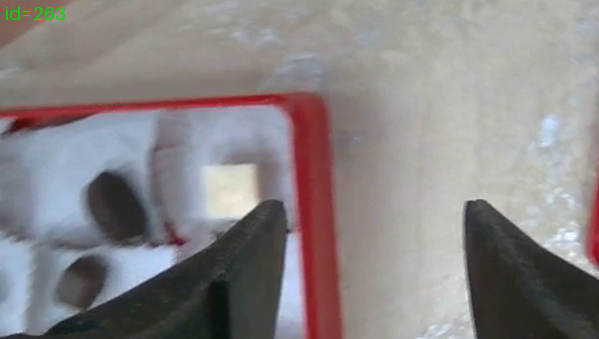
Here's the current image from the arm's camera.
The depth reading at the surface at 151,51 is 316 mm.
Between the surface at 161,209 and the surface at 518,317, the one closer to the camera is the surface at 518,317.
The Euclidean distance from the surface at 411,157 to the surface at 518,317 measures 209 mm.
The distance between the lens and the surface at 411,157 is 294 mm.
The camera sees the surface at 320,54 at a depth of 296 mm.
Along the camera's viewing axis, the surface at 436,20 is 281 mm out.
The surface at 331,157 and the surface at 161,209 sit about 89 mm from each other.
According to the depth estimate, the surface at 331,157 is 301 mm from the camera.
